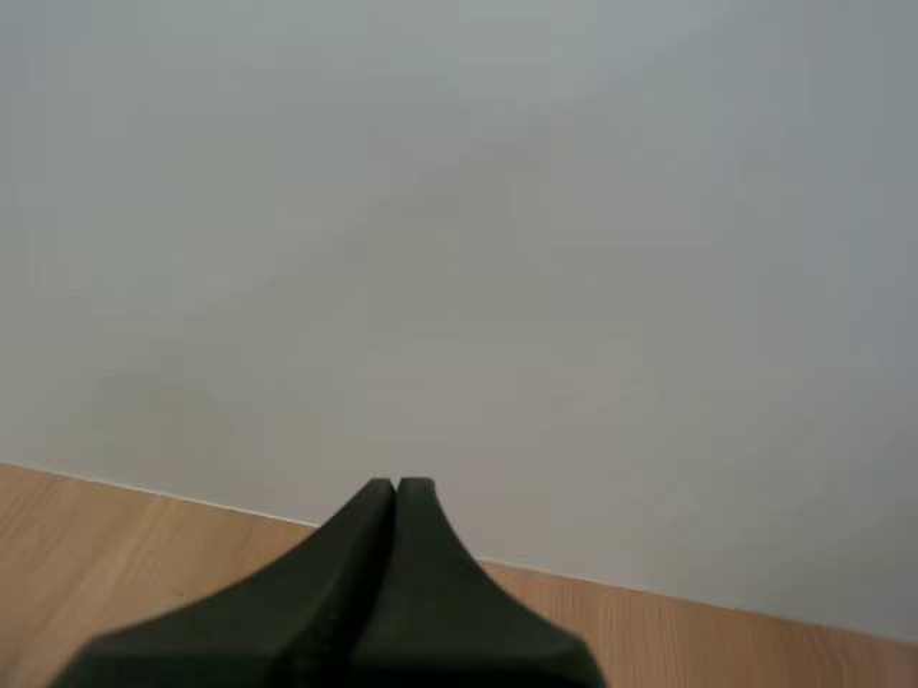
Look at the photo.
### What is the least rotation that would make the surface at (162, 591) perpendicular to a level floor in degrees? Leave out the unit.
90

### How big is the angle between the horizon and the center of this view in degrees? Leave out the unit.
35

